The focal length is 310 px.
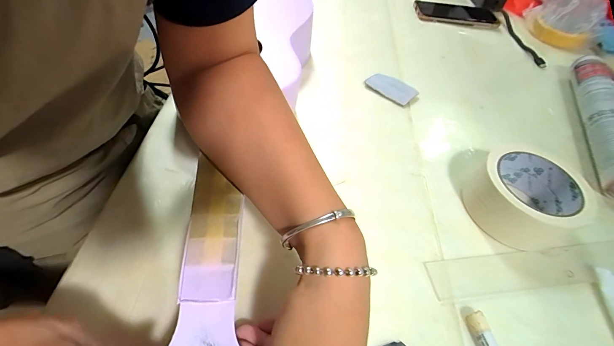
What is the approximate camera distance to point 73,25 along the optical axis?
139mm

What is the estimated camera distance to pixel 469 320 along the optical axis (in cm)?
25.3

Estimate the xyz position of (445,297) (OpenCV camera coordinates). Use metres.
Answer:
(0.119, 0.107, 0.268)

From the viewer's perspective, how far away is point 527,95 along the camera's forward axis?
0.53m

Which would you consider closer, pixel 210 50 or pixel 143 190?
pixel 210 50

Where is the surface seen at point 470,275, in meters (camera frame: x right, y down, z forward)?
(0.147, 0.092, 0.281)

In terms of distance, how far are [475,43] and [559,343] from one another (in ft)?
1.82

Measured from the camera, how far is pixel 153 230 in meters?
0.29

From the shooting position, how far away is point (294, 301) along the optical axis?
178 mm

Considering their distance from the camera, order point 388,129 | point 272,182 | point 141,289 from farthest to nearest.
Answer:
point 388,129, point 141,289, point 272,182

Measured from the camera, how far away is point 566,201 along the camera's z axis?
307 millimetres

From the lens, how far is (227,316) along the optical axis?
202 mm

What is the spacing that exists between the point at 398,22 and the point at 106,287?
0.62 meters

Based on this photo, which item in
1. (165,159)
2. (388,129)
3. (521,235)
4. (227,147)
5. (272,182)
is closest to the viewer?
(272,182)

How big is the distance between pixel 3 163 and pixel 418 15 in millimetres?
671

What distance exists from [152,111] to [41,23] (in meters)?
0.28

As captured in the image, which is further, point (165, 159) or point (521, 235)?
point (165, 159)

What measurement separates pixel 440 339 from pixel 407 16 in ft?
1.98

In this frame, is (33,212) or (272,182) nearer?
(272,182)

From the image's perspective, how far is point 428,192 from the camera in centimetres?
34.8

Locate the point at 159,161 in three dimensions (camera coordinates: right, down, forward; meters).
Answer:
(-0.162, -0.013, 0.342)

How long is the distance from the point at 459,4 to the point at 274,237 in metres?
0.78

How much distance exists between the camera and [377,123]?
0.43 meters
